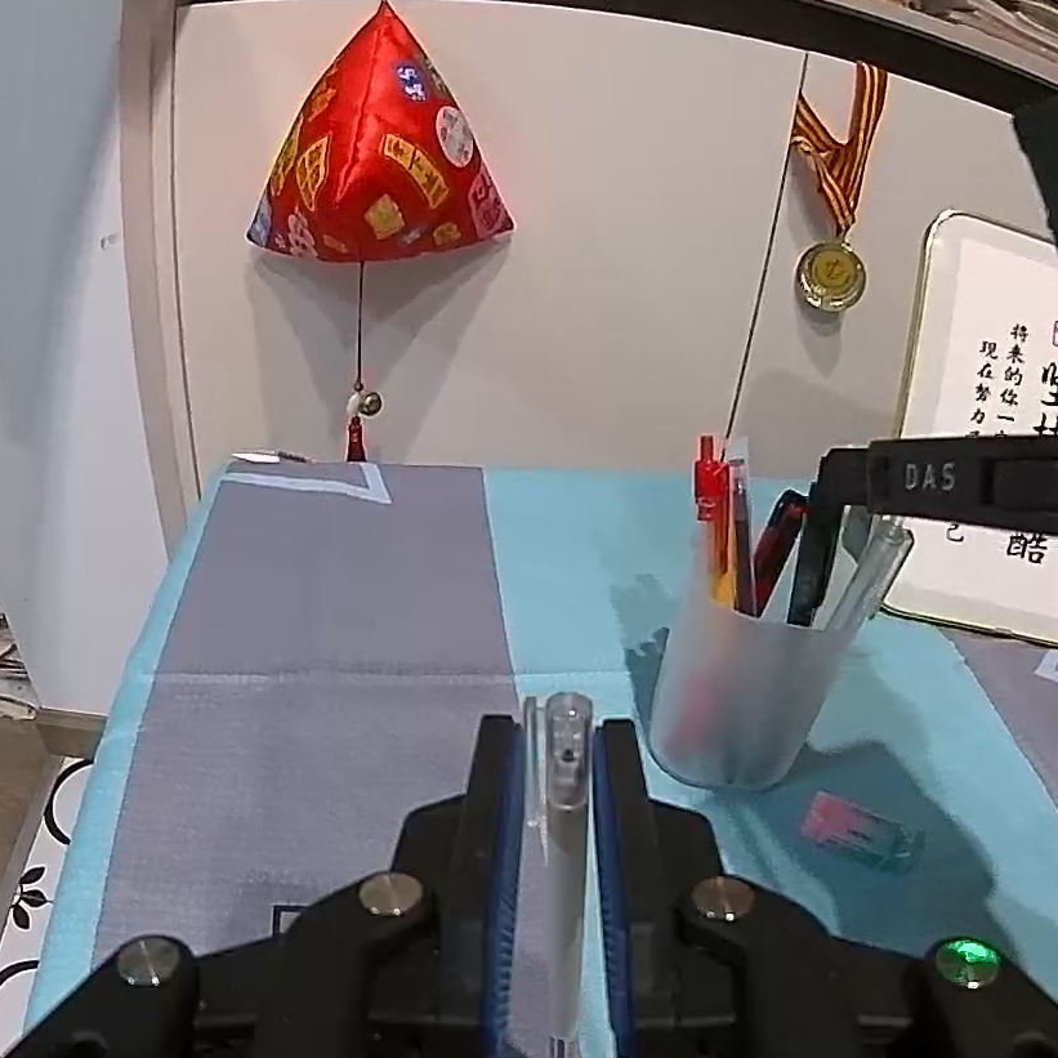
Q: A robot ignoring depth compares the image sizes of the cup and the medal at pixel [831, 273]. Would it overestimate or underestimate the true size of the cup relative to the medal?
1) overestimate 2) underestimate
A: 1)
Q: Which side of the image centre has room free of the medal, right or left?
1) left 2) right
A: 1)
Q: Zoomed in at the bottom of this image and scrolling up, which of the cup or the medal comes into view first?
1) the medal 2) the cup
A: 2)
